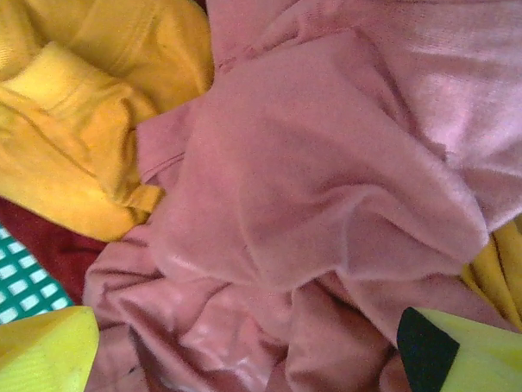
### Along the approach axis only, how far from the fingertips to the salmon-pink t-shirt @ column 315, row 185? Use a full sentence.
The gripper's remaining advance to be level with the salmon-pink t-shirt @ column 315, row 185 is 0.037 meters.

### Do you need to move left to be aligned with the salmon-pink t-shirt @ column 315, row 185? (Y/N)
N

